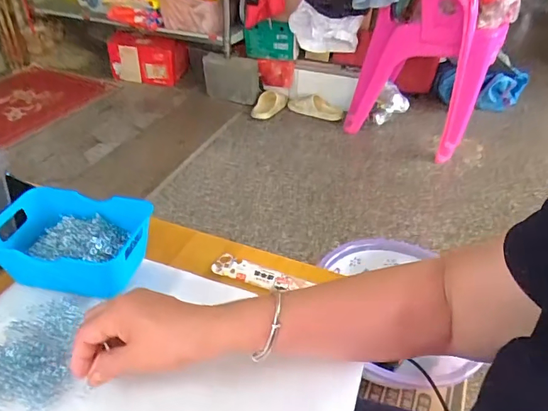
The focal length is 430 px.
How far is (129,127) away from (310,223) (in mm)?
1046

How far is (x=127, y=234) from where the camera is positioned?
490 millimetres

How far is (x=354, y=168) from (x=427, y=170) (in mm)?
285

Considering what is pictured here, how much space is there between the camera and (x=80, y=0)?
2160mm

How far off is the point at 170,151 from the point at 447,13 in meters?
1.198

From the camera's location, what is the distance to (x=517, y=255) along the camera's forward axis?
333 mm

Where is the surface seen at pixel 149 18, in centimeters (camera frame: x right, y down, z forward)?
(-53.9, -81.1, 184.3)

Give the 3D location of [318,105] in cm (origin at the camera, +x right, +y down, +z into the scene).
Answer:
(20.1, -45.3, 194.1)

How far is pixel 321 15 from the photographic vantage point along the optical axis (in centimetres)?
173.4

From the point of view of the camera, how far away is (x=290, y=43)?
6.065 ft

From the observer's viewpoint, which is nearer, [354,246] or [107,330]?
[107,330]

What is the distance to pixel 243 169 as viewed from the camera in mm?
1605

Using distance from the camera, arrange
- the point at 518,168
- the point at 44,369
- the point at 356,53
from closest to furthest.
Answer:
the point at 44,369 → the point at 518,168 → the point at 356,53

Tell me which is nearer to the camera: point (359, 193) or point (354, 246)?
point (354, 246)

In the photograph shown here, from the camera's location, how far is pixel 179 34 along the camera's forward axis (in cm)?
177.8

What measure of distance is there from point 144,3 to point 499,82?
1.665 metres

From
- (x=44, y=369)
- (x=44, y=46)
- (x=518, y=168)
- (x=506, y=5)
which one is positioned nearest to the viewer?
(x=44, y=369)

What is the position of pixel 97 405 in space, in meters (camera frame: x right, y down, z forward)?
(-0.148, 0.168, 0.355)

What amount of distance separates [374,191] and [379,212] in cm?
11.3

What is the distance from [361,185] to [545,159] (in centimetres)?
90.4

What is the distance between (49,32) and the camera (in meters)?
2.221

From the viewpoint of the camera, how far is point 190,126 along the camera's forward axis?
6.652ft

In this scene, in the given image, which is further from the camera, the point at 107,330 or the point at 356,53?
the point at 356,53
